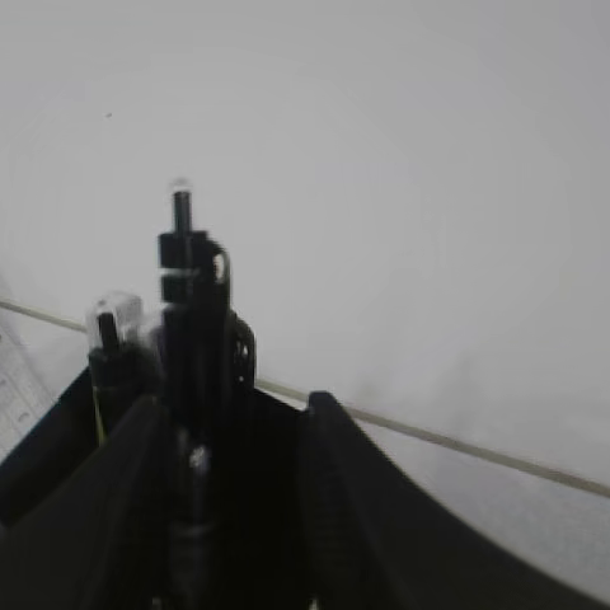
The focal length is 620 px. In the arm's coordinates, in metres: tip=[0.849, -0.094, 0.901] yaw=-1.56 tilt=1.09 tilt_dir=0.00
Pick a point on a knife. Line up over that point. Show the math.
Knife: pixel (113, 328)
Spot straight below the gripper: (217, 578)
Offset right in the image ≈ -0.028 m
Offset up in the image ≈ 0.029 m
Image right, in the arm's axes = (cos(yaw), sin(yaw)) = (cos(-1.56), sin(-1.56)) = (0.011, -1.000)
Image up, in the arm's axes = (-sin(yaw), cos(yaw)) = (1.000, 0.011)
Move = offset right × image right + offset up × image up = -0.028 × (0.011, -1.000) + 0.029 × (1.000, 0.011) = (0.029, 0.028) m
New position = tip + move = (0.849, -0.094) + (0.029, 0.028) = (0.878, -0.066) m
Length of the move = √(0.029² + 0.028²) = 0.040 m
Lined up already (within 0.02 m)? 0.040 ≥ 0.02, so no
